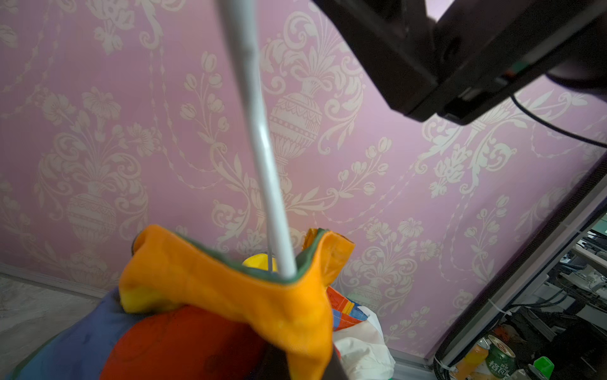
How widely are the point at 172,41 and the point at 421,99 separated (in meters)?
0.343

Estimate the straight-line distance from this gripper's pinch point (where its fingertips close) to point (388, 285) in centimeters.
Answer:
44.4

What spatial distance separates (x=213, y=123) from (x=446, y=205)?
0.436 metres

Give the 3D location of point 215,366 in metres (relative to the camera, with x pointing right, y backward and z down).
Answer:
(-0.026, -0.064, 0.051)

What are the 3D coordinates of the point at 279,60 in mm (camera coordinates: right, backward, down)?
(-31, -306, -170)

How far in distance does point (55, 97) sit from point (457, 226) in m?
0.701

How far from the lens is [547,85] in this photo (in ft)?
1.085

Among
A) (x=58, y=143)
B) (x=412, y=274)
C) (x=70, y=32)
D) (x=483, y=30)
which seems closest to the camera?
(x=483, y=30)

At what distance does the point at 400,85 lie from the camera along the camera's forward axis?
0.083m

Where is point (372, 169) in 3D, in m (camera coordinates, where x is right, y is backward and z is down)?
(0.124, -0.371, -0.028)

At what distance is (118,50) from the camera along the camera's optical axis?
292mm

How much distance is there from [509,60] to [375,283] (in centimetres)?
47.1

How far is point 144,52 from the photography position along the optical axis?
0.965 ft

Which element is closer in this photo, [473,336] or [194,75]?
[194,75]

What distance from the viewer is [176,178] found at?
0.360 meters

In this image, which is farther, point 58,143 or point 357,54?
point 58,143

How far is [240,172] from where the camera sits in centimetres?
36.2

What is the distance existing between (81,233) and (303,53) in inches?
19.19

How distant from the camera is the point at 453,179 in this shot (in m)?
0.383

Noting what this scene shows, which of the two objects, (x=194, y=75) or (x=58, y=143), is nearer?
(x=194, y=75)

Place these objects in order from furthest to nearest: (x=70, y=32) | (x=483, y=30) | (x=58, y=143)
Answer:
(x=58, y=143) → (x=70, y=32) → (x=483, y=30)

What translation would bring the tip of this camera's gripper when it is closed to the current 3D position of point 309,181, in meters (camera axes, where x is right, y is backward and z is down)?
(0.013, -0.279, -0.059)

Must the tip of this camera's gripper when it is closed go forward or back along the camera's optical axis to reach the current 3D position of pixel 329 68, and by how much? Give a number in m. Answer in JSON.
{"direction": "forward", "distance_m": 0.218}

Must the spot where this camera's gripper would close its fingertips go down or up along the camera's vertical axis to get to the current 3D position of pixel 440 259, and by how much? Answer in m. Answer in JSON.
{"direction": "down", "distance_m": 0.091}

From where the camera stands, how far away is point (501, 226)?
1.385 ft

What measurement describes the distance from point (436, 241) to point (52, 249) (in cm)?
73.7

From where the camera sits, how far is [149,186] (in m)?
0.363
